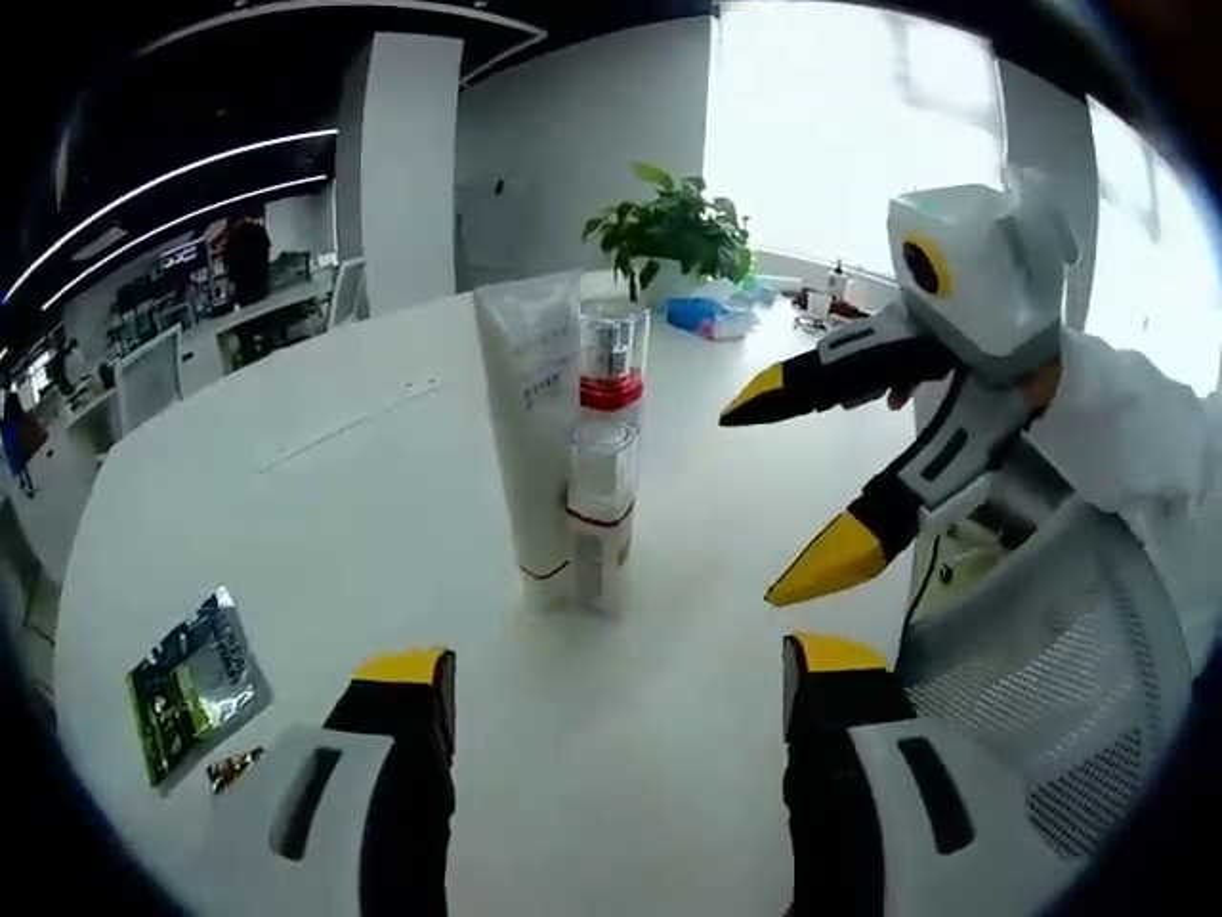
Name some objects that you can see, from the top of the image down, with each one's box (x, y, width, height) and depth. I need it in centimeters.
- green potted plant: [582, 162, 170, 140], 78.9 cm
- white squeeze tube: [474, 273, 106, 331], 15.2 cm
- blue plastic package: [666, 296, 88, 44], 72.4 cm

